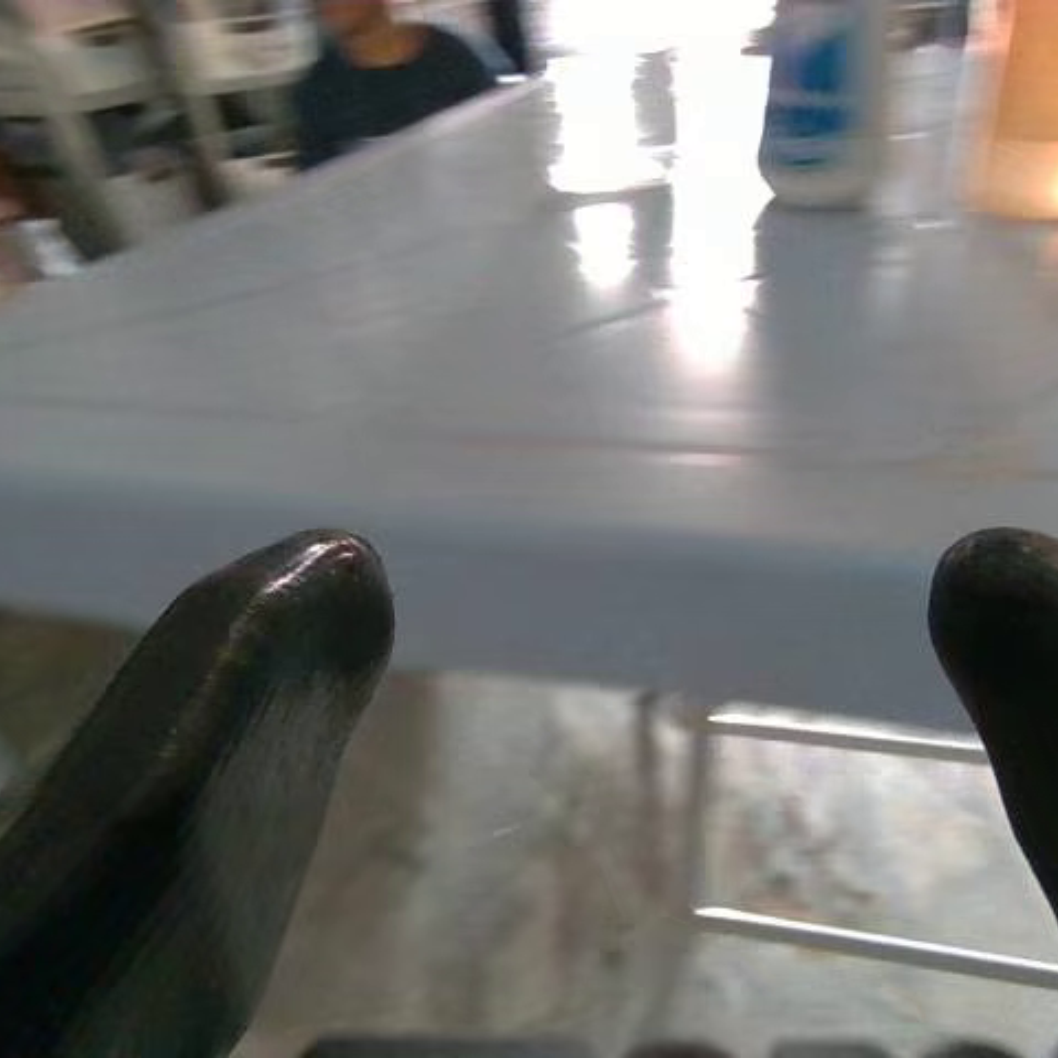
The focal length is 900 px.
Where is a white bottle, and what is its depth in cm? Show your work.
Position in the image: (829, 102)
Edge pixels: (767, 97), (884, 107)
Size in pixels = sqrt((884 - 767)^2 + (107 - 97)^2) = 117 px
True size ≈ 4.3 cm
Distance from the camera = focal length * true size / size in pixels = 900 * 4.3 / 117 = 33.1 cm
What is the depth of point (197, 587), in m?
0.078
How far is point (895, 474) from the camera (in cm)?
18.1
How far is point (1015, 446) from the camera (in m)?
0.189
